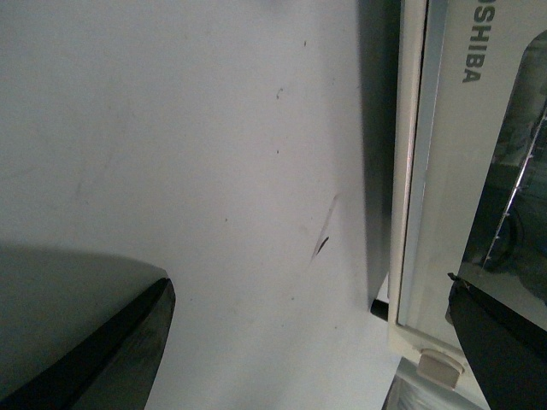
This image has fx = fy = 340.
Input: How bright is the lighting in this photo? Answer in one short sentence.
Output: The lighting is rather dim, with soft shadows on the white surface.
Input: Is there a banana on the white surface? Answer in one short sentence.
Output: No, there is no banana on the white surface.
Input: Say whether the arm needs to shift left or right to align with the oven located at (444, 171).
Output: Right
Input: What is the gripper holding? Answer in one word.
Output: Nothing
